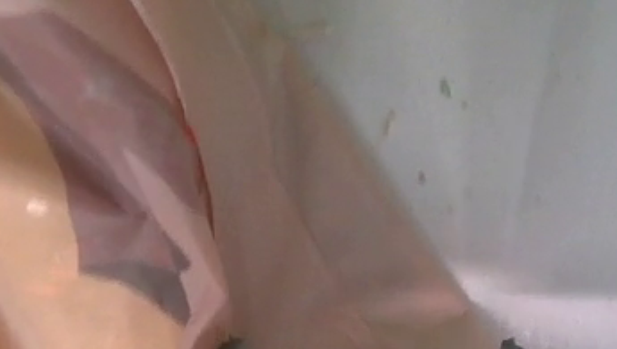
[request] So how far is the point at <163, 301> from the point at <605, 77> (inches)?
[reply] 3.8 in
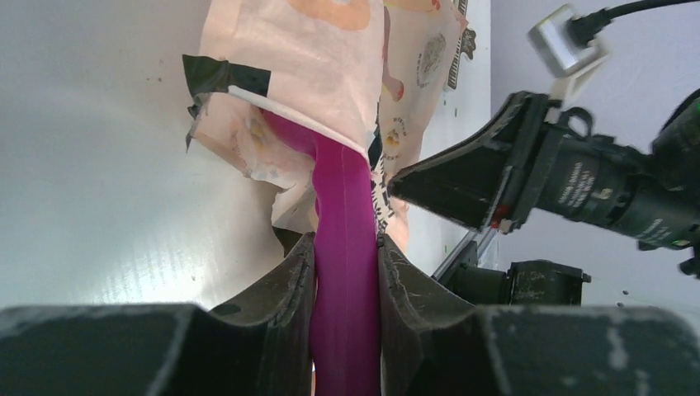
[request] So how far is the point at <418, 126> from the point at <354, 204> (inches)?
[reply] 8.3 in
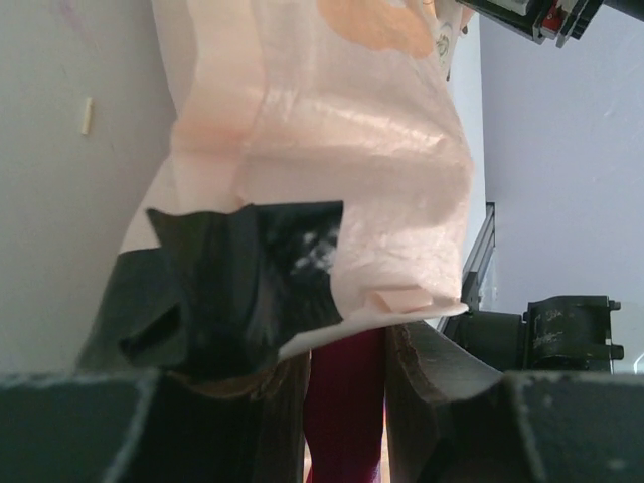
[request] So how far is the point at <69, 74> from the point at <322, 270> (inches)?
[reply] 2.9 in
